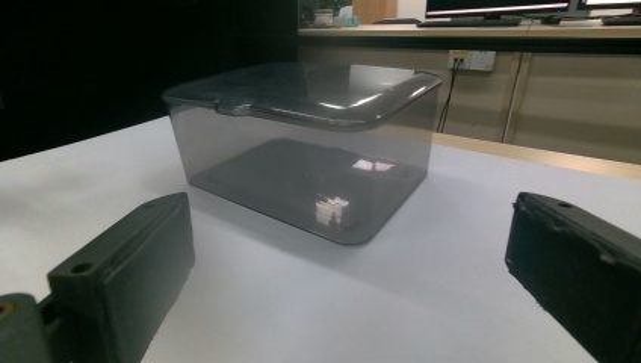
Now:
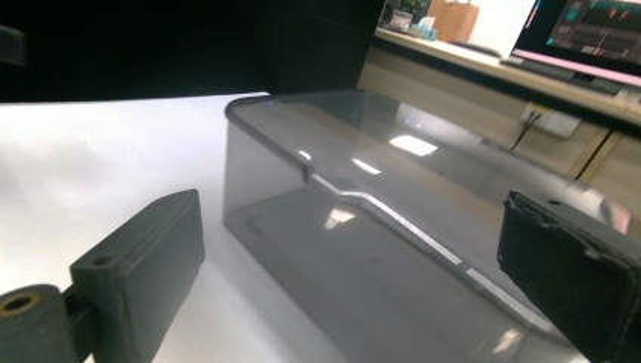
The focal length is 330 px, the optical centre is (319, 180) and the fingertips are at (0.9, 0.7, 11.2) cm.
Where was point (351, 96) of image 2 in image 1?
[264, 66]
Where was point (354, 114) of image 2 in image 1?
[266, 72]
